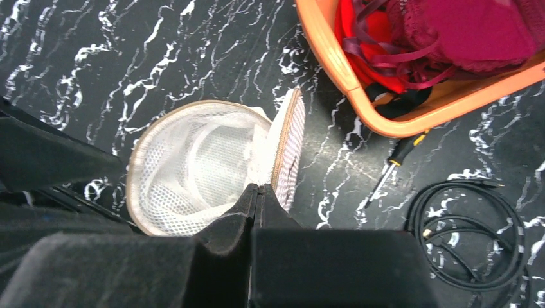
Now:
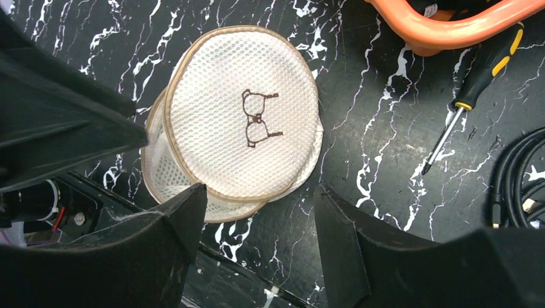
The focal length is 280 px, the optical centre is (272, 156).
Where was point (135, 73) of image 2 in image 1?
[126, 94]
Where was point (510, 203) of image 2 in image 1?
[417, 231]
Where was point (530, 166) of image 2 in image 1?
[429, 207]
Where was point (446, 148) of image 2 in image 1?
[382, 190]
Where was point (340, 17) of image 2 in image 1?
[316, 80]
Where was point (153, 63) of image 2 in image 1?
[146, 87]
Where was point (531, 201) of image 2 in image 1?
[429, 231]
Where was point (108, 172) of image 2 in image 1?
[91, 184]
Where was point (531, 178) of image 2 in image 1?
[429, 215]
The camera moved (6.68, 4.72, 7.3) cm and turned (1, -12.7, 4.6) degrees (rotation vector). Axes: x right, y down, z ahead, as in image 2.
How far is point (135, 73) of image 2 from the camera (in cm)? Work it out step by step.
In image 1: (126, 94)
Lens distortion: small
With the camera's turn undone = (126, 94) rotated by (-1, 12.7, -4.6) degrees = (194, 113)
Shift in x = 194 − 135 = 59 px
Pixels from centre = 194 − 272 = -78 px
Depth = (focal length × move right − pixels from centre × move ahead) / shift = (280 × 6.68 − (-78) × 7.3) / 59 = (1870.4 − (-569.4)) / 59 = 2439.8 / 59 = 41.4 cm
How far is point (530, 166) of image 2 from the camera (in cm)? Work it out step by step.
In image 1: (429, 207)
Lens distortion: small
With the camera's turn undone = (429, 207) rotated by (-1, 12.7, -4.6) degrees = (529, 204)
Shift in y = 204 − 166 = 38 px
Pixels from centre = 204 − 156 = 48 px
Depth = (focal length × move down − pixels from centre × move ahead) / shift = (280 × 4.72 − 48 × 7.3) / 38 = (1321.6 − 350.4) / 38 = 971.2 / 38 = 25.6 cm
